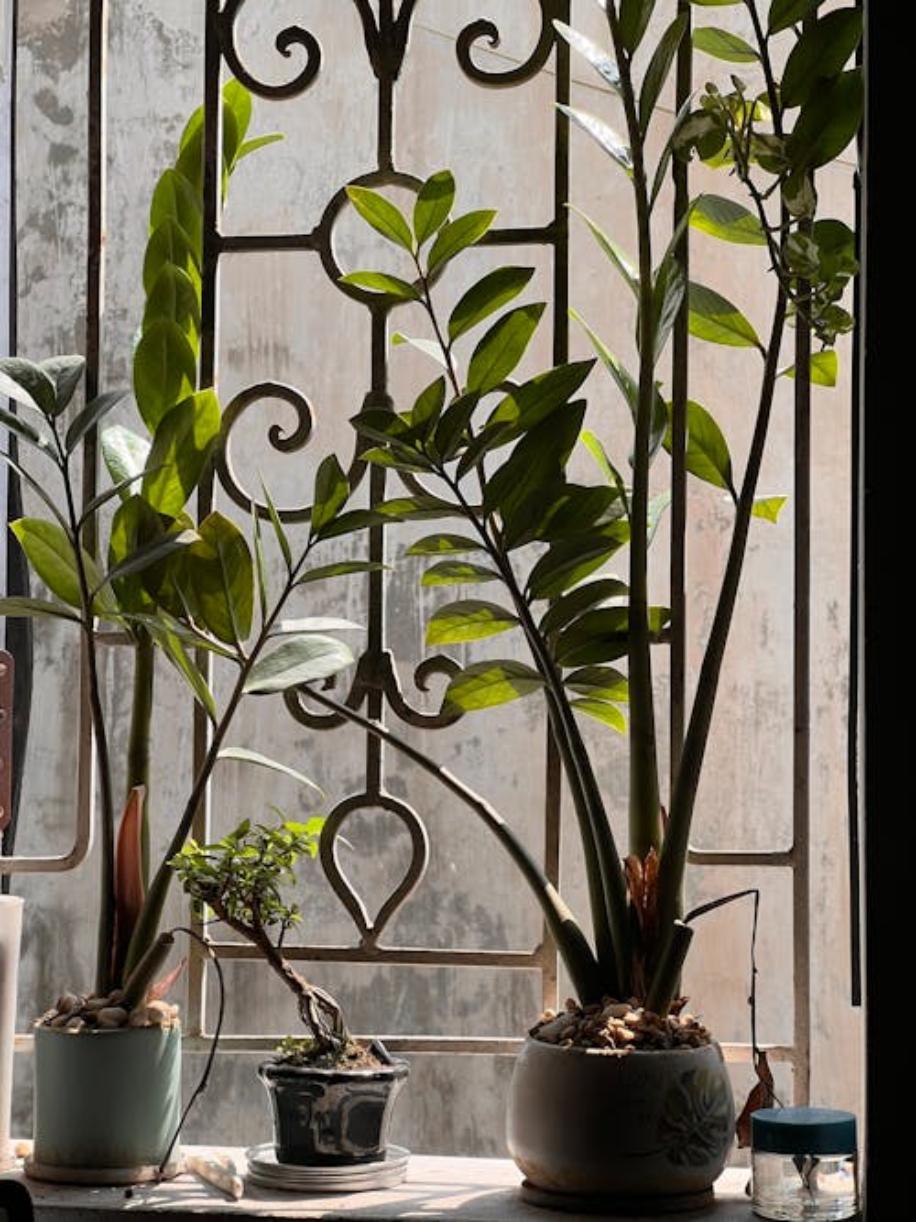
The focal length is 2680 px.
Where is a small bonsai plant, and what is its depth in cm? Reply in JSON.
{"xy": [268, 920], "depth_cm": 180.1}
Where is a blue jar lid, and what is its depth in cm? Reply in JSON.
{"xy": [803, 1131], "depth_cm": 166.5}
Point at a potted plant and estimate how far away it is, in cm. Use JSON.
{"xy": [321, 1059], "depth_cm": 177.4}
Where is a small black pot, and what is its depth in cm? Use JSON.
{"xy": [332, 1111], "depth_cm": 175.1}
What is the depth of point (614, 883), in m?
1.742
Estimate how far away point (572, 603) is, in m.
1.825
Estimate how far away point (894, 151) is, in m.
1.490
